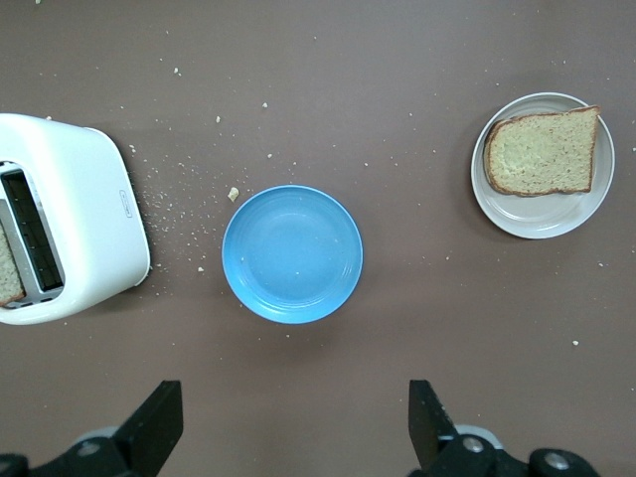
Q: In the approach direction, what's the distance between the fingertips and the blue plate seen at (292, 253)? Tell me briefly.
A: It's 0.40 m.
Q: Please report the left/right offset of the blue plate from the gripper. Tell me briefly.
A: Approximately 0.03 m left.
